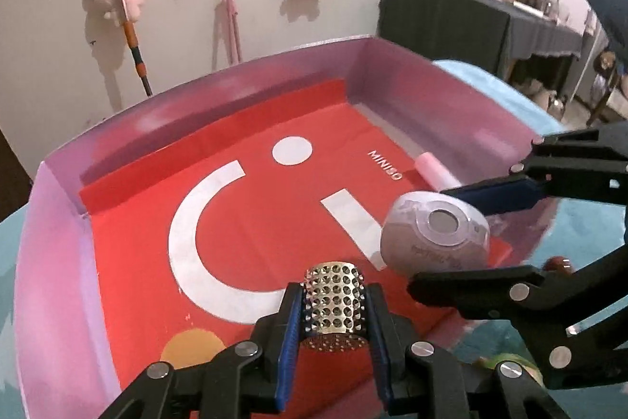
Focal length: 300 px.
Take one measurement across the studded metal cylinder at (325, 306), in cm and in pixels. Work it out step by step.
Actual size ≈ 2.2 cm
Endpoints: (305, 306), (363, 306)
Size in pixels = 363 − 305 = 58 px
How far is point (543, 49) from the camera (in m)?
0.961
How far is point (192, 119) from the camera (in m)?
0.203
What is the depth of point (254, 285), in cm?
16.3
